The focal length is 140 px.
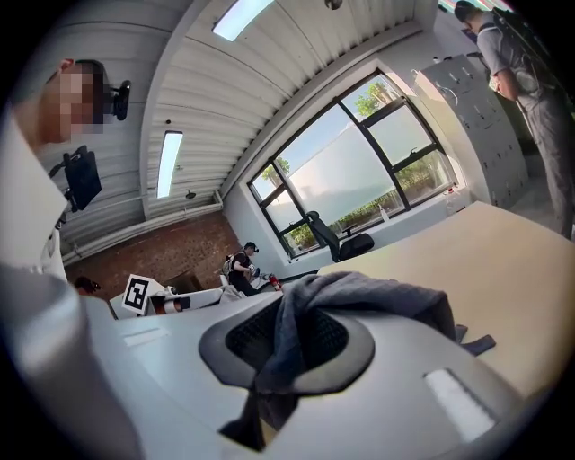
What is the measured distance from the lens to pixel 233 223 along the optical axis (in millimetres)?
3494

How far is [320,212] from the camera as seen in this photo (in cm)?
254.6

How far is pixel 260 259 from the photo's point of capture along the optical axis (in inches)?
131.32

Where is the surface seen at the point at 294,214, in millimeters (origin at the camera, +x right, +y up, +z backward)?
(47, 242, -2828)

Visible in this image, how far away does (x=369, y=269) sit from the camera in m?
0.557

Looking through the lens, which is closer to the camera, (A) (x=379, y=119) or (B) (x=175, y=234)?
(A) (x=379, y=119)

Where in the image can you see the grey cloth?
(359,296)

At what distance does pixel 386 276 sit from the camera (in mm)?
440

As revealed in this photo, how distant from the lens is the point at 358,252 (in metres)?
1.520

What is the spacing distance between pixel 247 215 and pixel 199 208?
111.4cm

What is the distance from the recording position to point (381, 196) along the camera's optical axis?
1922mm

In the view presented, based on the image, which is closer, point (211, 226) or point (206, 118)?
point (206, 118)

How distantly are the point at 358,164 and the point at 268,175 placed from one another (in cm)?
186.0

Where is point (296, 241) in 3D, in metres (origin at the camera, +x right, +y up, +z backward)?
(0.111, -0.351, -3.030)

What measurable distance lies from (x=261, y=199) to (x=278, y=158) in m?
1.034

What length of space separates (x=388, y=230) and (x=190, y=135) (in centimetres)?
308.1

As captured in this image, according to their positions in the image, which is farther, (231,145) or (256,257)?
(256,257)

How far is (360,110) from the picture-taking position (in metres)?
1.598
